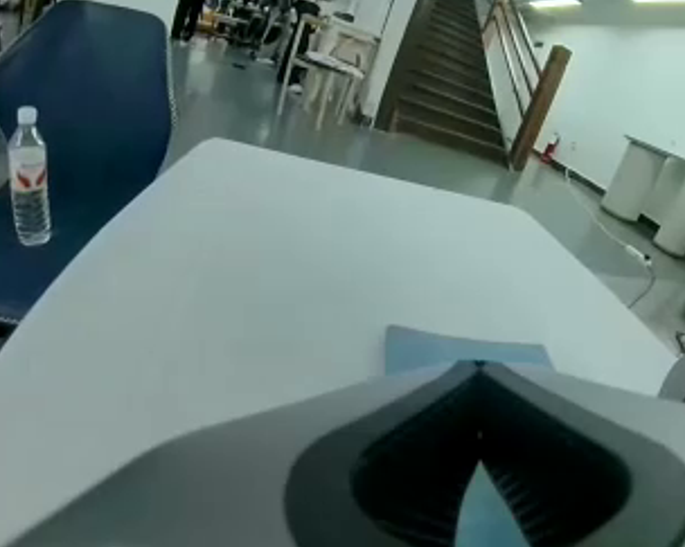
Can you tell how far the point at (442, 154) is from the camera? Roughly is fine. About 249cm.
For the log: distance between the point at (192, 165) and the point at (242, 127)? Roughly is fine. I get 171cm.
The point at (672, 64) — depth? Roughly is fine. Approximately 168cm.
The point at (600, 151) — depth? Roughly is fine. Estimated at 262cm.
